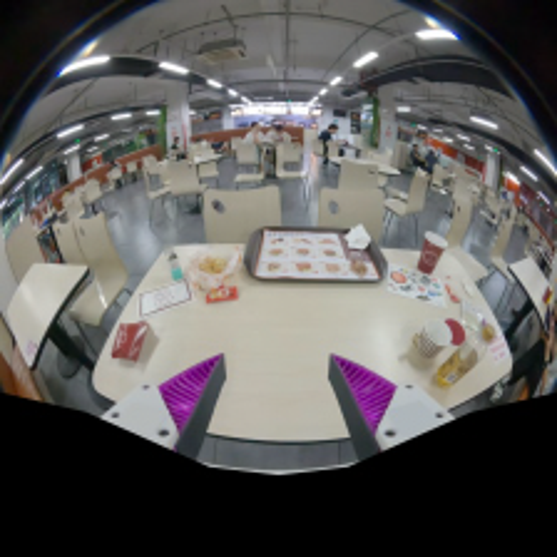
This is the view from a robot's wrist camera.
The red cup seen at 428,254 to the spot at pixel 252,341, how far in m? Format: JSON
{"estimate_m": 0.592}

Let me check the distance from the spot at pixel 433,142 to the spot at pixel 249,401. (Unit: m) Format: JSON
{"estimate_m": 8.450}

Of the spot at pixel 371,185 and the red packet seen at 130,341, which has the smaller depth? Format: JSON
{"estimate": "red packet seen at 130,341"}

